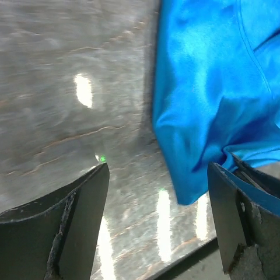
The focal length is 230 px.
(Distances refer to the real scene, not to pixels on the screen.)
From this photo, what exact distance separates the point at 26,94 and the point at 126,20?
0.246ft

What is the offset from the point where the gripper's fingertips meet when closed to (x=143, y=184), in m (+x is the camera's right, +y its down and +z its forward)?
(-0.009, 0.018, 0.040)

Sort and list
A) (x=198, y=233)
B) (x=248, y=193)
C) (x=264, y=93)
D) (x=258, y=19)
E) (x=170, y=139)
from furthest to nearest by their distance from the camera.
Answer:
(x=198, y=233), (x=264, y=93), (x=258, y=19), (x=170, y=139), (x=248, y=193)

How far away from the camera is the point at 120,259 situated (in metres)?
0.200

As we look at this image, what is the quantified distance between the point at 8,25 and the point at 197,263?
286 mm

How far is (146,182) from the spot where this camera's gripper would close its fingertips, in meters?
0.045

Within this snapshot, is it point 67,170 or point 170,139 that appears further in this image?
point 170,139

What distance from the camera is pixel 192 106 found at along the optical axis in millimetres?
182

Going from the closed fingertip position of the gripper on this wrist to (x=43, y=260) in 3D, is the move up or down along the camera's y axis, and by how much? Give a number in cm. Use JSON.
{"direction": "down", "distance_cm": 1.7}

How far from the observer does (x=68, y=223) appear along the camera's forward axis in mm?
89

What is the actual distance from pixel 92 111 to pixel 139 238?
0.123 metres

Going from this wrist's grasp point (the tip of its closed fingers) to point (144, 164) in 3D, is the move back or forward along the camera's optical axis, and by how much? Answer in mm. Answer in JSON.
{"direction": "forward", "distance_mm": 35}

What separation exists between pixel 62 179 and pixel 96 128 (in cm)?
4.0

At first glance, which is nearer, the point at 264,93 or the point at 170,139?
the point at 170,139

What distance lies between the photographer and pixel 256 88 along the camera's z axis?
0.720 feet

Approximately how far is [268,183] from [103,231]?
0.136 metres

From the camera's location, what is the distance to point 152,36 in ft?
0.514

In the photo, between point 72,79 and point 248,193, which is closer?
point 248,193

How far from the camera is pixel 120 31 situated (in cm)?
14.5

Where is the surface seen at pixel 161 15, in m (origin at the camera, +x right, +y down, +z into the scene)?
(0.015, -0.085, 0.154)

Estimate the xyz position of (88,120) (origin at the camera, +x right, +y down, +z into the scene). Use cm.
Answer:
(-3.3, -1.2, 15.1)

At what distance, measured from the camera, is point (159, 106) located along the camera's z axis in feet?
0.556

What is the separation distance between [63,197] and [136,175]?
9.3 cm

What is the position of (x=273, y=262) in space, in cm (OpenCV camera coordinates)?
(3.9, 3.6, 6.3)

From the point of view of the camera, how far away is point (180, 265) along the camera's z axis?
249mm

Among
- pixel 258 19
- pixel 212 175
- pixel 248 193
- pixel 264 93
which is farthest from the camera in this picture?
pixel 264 93

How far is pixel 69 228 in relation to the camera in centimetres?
9.0
